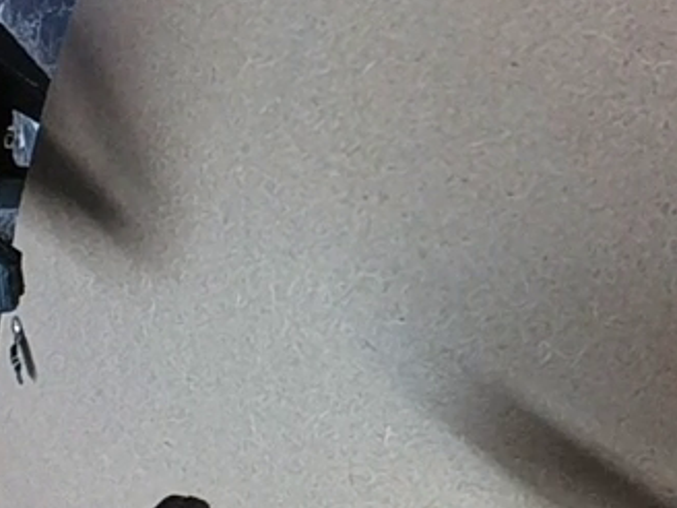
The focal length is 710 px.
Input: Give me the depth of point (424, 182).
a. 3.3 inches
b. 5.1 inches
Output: b
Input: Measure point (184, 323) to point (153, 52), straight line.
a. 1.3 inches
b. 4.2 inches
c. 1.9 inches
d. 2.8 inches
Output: d
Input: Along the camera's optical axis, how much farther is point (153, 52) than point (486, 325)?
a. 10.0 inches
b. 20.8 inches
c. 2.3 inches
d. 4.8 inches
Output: c
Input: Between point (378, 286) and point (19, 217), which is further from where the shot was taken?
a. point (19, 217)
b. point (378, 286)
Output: a
